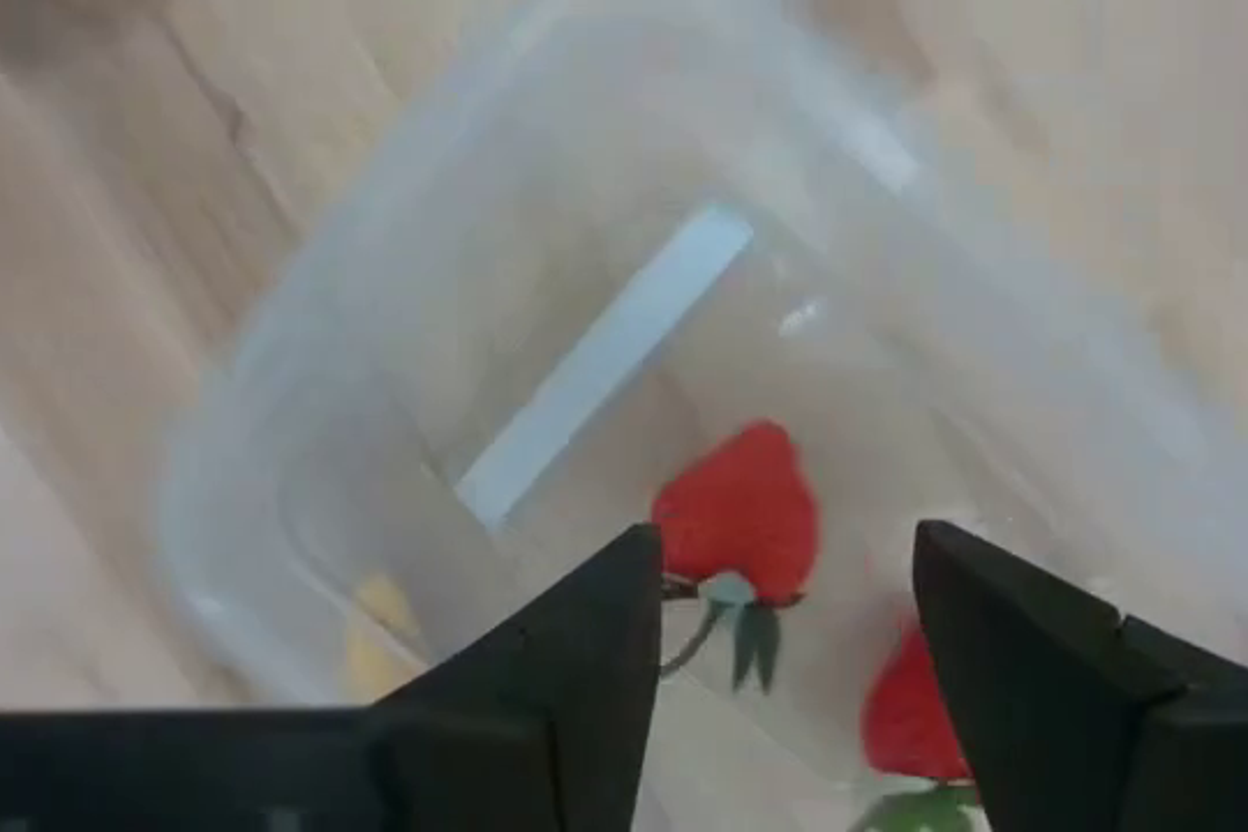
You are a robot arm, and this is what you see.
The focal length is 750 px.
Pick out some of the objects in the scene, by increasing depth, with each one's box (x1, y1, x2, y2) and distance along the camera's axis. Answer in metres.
red strawberry: [652, 421, 818, 689], 0.141 m
red strawberry: [862, 624, 973, 781], 0.148 m
white strip: [455, 206, 753, 529], 0.156 m
yellow object: [344, 575, 423, 700], 0.170 m

